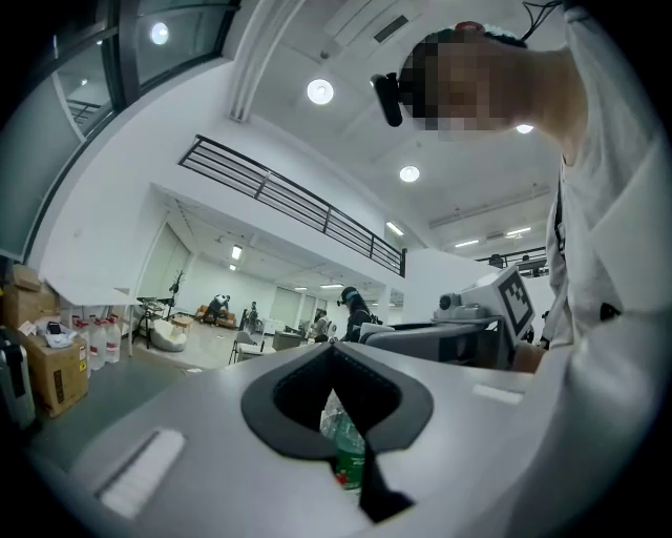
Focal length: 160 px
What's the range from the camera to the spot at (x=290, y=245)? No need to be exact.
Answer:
The z-distance from the camera to the spot at (x=290, y=245) is 282 centimeters.
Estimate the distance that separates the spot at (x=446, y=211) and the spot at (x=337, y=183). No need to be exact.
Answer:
The actual distance between the spot at (x=446, y=211) and the spot at (x=337, y=183) is close to 455 centimeters.
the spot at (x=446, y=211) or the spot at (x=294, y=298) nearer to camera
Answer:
The nearer to the camera, of the spot at (x=446, y=211) and the spot at (x=294, y=298), is the spot at (x=446, y=211).
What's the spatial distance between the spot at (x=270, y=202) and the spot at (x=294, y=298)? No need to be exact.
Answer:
Straight-line distance, the spot at (x=270, y=202) to the spot at (x=294, y=298): 496 centimeters.
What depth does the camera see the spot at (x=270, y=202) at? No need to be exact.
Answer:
The z-distance from the camera to the spot at (x=270, y=202) is 279 centimeters.
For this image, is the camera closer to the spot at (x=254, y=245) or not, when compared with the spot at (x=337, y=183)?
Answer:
yes
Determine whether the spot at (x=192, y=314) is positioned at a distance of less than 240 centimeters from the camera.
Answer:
no
